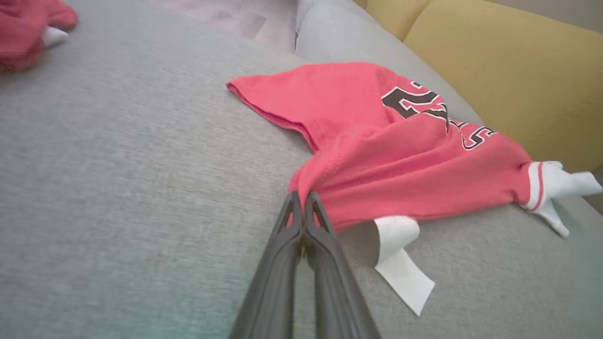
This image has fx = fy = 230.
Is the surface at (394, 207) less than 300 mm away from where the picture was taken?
yes

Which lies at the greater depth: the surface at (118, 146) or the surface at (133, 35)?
surface at (133, 35)

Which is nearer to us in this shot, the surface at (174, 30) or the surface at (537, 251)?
surface at (537, 251)

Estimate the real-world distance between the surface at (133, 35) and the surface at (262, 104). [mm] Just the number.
146

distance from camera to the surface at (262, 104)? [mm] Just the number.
185

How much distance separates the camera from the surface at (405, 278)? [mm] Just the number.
134

